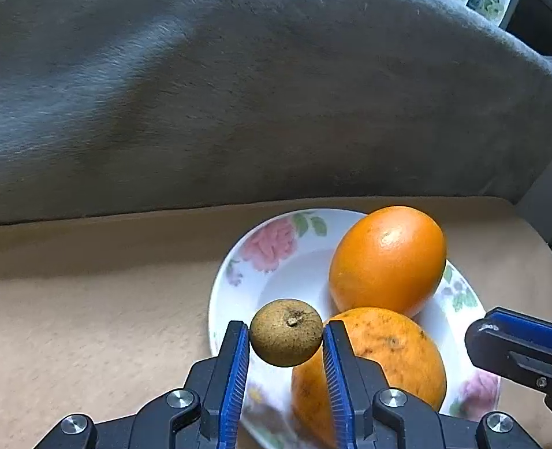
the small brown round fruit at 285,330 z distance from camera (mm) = 113
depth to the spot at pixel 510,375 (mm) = 116
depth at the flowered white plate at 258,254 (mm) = 203
